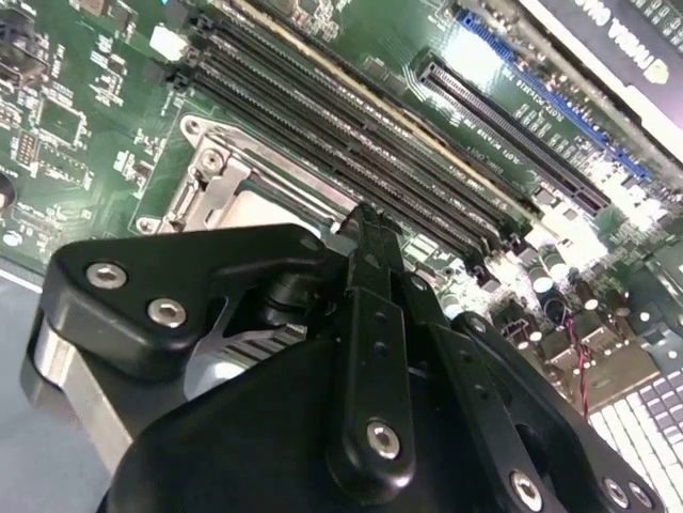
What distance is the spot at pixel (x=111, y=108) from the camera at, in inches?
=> 6.3 inches
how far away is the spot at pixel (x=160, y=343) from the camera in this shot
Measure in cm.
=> 6.6 centimetres
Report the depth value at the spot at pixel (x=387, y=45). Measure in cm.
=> 14.2 centimetres
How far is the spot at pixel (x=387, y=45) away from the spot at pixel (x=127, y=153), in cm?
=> 11.0 centimetres
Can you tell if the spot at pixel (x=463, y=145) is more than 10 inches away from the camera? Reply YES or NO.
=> NO
